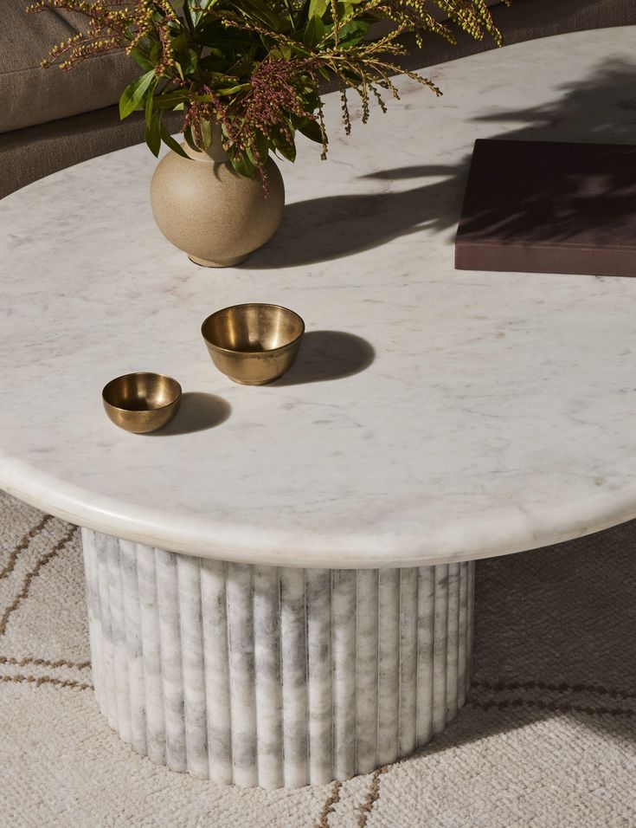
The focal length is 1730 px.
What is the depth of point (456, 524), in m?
1.774
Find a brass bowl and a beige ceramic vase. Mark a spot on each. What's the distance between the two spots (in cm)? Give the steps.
Brass bowl: pixel (253, 341), depth ≈ 207.9 cm
Beige ceramic vase: pixel (215, 205), depth ≈ 218.2 cm
Offset in the image plane ≈ 18.4 cm
Depth offset = 218.2 - 207.9 = 10.3 cm
Total distance = sqrt(offset in the image plane^2 + depth offset^2) = sqrt(18.4^2 + 10.3^2) = 21.1 cm
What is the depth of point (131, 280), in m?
2.246
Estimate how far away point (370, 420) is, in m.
1.947
